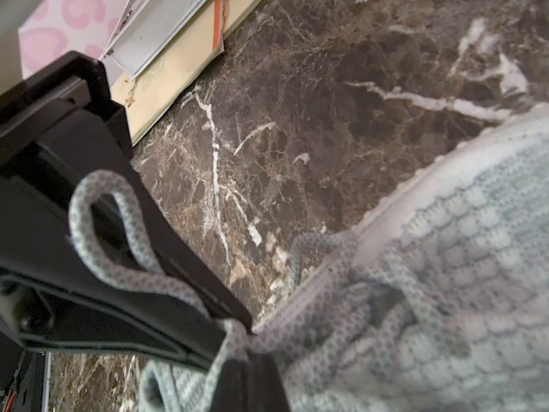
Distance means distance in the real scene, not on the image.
> Length of the straight line joining the spot at (238,334) and the spot at (344,226)? Round it. Spell it out.
eleven centimetres
> Hey, which is nearer the camera, the spot at (412,25) or the spot at (14,316)?
the spot at (14,316)
> Find the depth of the spot at (344,226). Round it. Spell it out.
twenty centimetres
